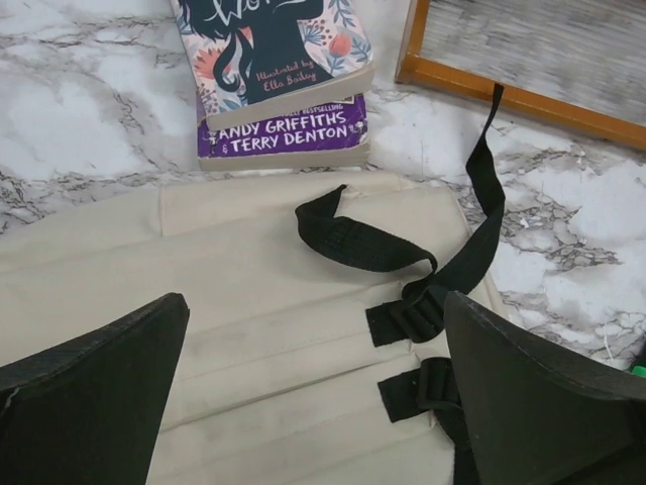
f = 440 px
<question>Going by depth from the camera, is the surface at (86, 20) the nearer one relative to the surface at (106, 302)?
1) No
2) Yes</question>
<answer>1</answer>
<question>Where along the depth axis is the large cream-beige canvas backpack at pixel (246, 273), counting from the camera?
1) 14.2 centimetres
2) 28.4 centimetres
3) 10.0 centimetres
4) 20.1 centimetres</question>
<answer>2</answer>
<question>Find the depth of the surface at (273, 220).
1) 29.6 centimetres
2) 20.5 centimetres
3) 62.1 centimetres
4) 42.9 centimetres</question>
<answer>1</answer>
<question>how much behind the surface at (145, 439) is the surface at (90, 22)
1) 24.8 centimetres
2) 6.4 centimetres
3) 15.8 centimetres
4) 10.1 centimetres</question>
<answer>1</answer>
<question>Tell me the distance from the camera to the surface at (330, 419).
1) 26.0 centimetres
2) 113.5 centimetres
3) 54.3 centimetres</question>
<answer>1</answer>
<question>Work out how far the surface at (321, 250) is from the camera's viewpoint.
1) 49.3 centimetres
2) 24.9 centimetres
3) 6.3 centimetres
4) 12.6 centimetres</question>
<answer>2</answer>
